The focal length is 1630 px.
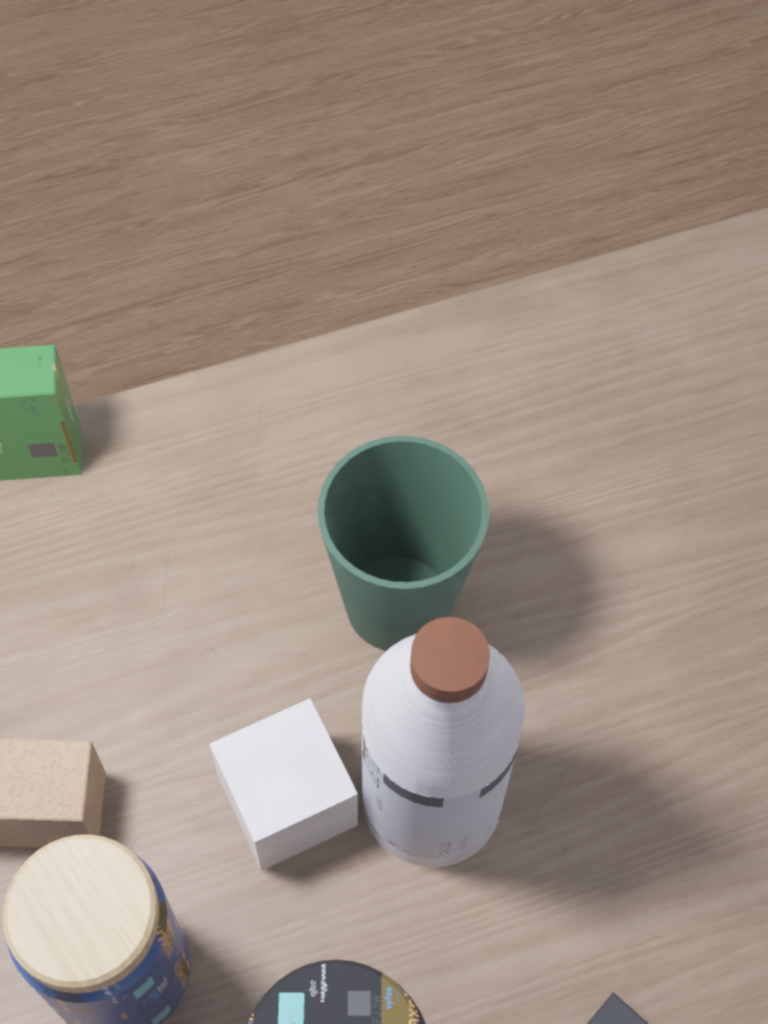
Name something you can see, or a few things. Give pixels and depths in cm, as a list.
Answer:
- jar (96, 934): 62.6 cm
- cube (285, 784): 72.7 cm

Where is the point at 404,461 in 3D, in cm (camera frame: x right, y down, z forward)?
(1.0, -2.4, 75.9)

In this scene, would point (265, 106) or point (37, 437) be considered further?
point (265, 106)

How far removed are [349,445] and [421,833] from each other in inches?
9.22

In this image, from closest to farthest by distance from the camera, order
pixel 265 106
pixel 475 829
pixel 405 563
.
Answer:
pixel 475 829
pixel 405 563
pixel 265 106

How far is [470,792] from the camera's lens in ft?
2.175

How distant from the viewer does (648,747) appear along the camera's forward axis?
0.789 meters

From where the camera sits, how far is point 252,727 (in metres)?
0.739

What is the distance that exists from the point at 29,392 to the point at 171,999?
0.948 ft

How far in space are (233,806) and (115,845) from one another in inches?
4.78

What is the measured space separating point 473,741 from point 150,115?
154.5 centimetres

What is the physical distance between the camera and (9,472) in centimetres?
84.3

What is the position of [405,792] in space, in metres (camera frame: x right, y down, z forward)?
(0.009, 0.115, 0.669)

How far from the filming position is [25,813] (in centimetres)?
72.2

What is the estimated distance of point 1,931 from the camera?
0.746m

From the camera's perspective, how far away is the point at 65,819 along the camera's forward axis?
721mm

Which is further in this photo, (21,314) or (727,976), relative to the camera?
(21,314)

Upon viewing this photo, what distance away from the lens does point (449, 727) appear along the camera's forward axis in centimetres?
63.0
